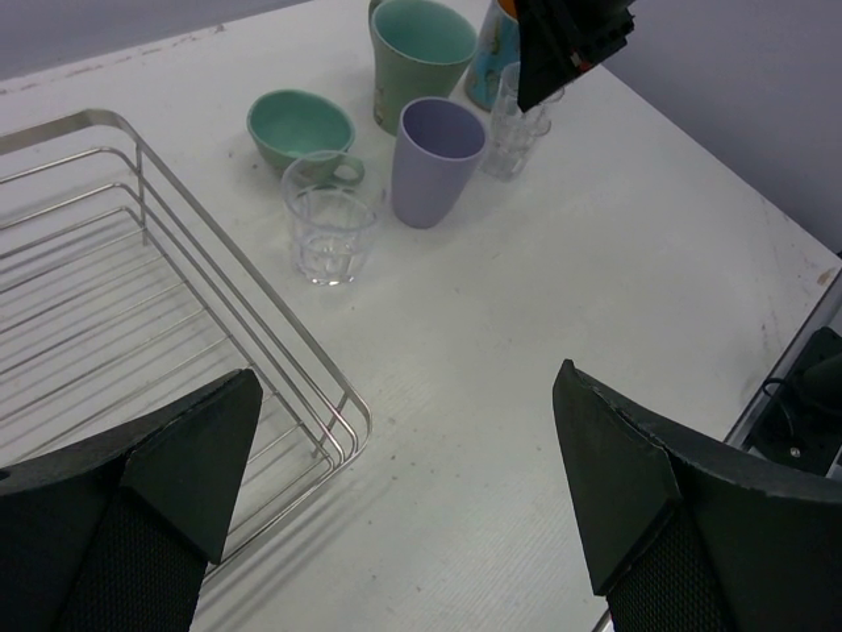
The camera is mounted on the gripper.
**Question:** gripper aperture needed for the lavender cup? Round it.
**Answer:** ~7cm

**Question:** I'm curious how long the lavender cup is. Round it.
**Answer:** ~12cm

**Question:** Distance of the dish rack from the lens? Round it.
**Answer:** ~41cm

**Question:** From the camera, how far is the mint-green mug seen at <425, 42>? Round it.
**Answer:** ~54cm

